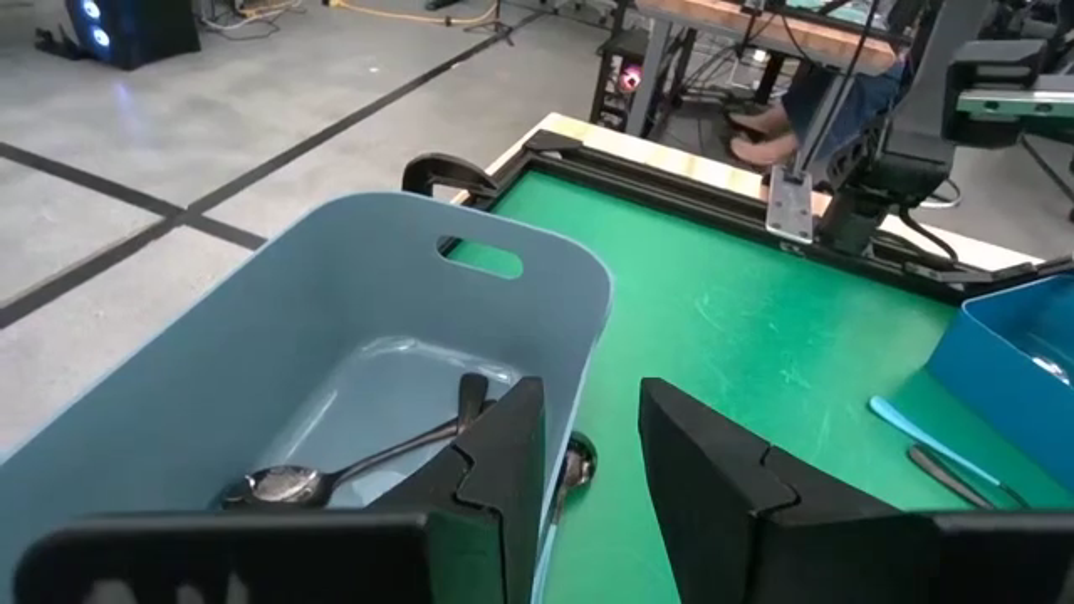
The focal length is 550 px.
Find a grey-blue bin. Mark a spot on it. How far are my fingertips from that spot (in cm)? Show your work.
Where the fingertips would meet: at (593, 402), depth ≈ 11.0 cm
Grey-blue bin: at (307, 366), depth ≈ 34.1 cm
Ahead = object depth − fingertip depth = 34.1 − 11.0 = 23.1 cm
Right of the fingertips ≈ -15.8 cm
Down from the fingertips ≈ 1.8 cm
Total distance = √(ahead² + right² + down²) = √(23.1² + (-15.8)² + 1.8²) = 28.0 cm
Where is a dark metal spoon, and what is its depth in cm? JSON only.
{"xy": [281, 487], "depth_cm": 28.7}
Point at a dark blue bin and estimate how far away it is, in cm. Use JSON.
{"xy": [994, 388], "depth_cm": 42.6}
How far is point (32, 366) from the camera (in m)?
1.27
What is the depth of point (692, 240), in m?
0.58
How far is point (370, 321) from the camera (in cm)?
38.2
